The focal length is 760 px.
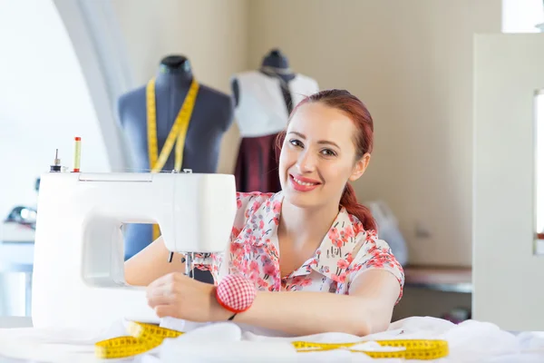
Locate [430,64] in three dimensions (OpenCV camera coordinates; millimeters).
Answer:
(1003, -738, 4816)

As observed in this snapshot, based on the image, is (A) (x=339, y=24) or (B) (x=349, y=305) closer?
(B) (x=349, y=305)

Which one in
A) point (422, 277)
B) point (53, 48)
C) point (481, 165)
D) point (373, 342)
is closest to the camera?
point (373, 342)

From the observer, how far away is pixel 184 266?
73.3 inches

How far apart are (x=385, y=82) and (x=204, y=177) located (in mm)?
3643

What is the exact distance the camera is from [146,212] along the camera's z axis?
1.50 m

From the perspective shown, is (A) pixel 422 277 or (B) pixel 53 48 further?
(A) pixel 422 277

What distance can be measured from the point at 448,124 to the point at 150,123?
2291mm

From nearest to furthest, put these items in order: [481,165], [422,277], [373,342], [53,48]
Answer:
[373,342]
[481,165]
[53,48]
[422,277]

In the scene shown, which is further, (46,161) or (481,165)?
(46,161)

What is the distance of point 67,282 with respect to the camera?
1.50m

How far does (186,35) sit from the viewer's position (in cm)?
428

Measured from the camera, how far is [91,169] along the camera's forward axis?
3889 mm

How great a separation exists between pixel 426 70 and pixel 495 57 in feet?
6.27

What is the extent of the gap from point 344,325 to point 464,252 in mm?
3570

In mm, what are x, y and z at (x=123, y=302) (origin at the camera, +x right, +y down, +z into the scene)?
(-284, 232, 1456)

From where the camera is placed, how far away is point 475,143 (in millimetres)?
2969

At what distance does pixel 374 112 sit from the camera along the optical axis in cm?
496

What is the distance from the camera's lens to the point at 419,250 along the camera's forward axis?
15.9 ft

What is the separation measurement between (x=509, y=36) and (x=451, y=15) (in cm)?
193

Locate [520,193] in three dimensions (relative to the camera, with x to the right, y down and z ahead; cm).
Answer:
(96, 5, 292)

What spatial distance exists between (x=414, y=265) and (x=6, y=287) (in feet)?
8.05

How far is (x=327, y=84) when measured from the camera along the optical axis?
5.07 m
